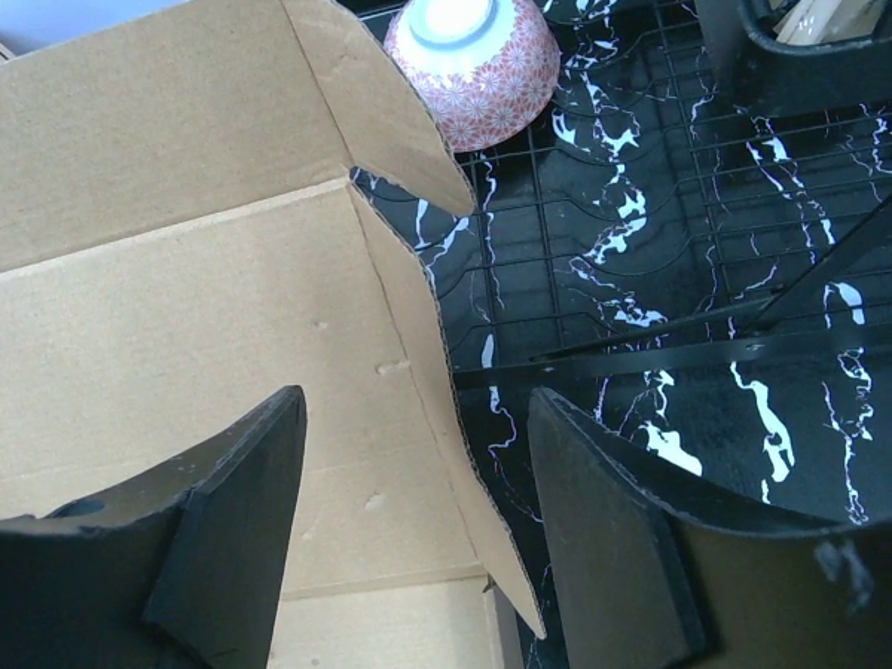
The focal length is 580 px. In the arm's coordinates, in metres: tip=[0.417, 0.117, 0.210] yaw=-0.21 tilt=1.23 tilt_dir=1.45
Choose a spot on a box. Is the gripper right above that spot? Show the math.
Box: pixel (167, 253)
Spot straight below the gripper: (506, 474)
Offset right in the picture ≈ -0.083 m
Offset up in the picture ≈ 0.055 m
Picture right, in the arm's axes = (cos(yaw), sin(yaw)) = (cos(-0.21), sin(-0.21)) = (0.978, -0.208)
Picture up, in the arm's axes = (-sin(yaw), cos(yaw)) = (0.208, 0.978)
Move = offset right × picture right + offset up × picture up = -0.083 × (0.978, -0.208) + 0.055 × (0.208, 0.978) = (-0.070, 0.071) m
New position = tip + move = (0.417, 0.117) + (-0.070, 0.071) = (0.347, 0.188) m
Distance to move = √((-0.070)² + 0.071²) = 0.100 m
Lined up (within 0.02 m)? 0.100 ≥ 0.02, so no
